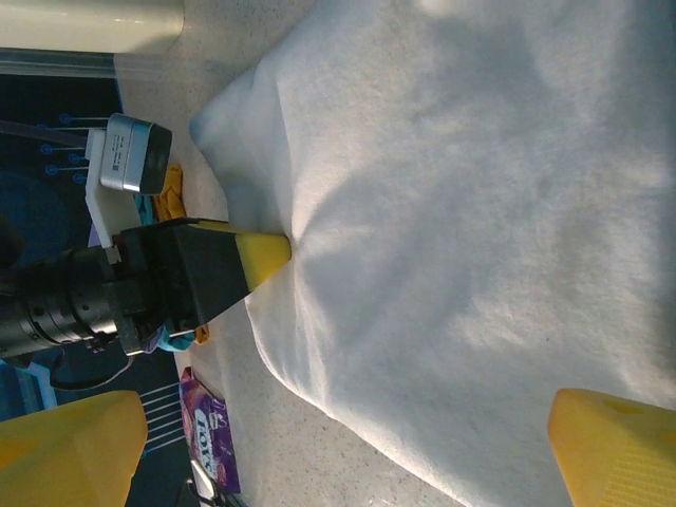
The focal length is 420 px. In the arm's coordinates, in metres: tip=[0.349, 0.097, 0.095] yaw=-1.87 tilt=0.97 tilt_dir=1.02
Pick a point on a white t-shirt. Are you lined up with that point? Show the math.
White t-shirt: pixel (475, 211)
Going straight down, the gripper lands at: (548, 320)
Offset right in the picture: about -0.031 m
Offset up in the picture: about 0.034 m
Picture right, in the arm's axes = (cos(yaw), sin(yaw)) = (cos(-1.87), sin(-1.87)) = (-0.295, -0.956)
Picture up, in the arm's axes = (-sin(yaw), cos(yaw)) = (0.956, -0.295)
Move = offset right * picture right + offset up * picture up = -0.031 * (-0.295, -0.956) + 0.034 * (0.956, -0.295) = (0.042, 0.020) m
Goal = tip + move = (0.349, 0.097) + (0.042, 0.020) = (0.391, 0.117) m
Distance to move = sqrt(0.042^2 + 0.020^2) = 0.047 m
Lined up (within 0.02 m)? 0.047 >= 0.02, so no
